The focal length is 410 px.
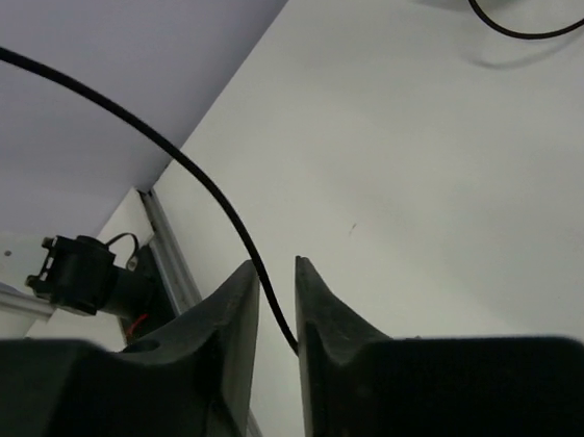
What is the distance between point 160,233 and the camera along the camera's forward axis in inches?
25.09

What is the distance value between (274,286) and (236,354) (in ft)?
1.118

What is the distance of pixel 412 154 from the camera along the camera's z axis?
37.2 cm

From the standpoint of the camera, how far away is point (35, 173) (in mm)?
700

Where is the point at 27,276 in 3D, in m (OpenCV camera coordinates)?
(-0.291, 0.064, 0.449)

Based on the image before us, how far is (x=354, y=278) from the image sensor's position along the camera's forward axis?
1.182ft

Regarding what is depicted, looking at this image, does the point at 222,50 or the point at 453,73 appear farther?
the point at 222,50

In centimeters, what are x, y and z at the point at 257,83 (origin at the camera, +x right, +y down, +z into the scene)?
(-5.3, -20.7, 62.8)

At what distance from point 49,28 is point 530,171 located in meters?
0.673

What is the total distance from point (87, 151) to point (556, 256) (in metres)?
0.716

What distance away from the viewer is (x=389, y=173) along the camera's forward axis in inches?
14.99

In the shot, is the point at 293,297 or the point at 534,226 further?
the point at 293,297

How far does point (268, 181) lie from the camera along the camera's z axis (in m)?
0.505

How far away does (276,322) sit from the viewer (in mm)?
401

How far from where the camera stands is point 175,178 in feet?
2.255

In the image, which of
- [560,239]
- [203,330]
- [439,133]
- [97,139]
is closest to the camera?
[203,330]

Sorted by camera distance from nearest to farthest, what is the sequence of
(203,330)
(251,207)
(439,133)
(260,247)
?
1. (203,330)
2. (439,133)
3. (260,247)
4. (251,207)

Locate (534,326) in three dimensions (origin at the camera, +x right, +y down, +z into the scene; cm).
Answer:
(15.0, 6.7, 25.4)

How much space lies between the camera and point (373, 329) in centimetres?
8.3

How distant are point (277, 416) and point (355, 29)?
0.447m

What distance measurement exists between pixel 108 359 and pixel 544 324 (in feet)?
0.917

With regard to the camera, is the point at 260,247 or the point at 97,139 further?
the point at 97,139

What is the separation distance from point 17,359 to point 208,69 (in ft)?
2.547
